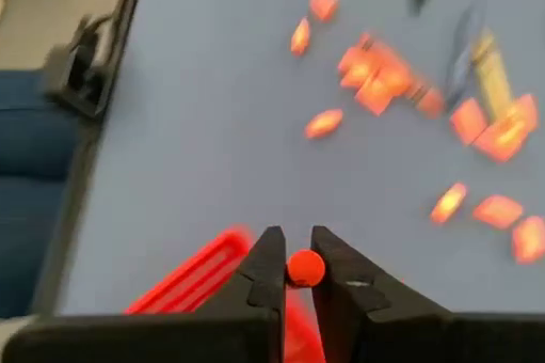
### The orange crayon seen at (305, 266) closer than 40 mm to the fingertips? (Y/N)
Y

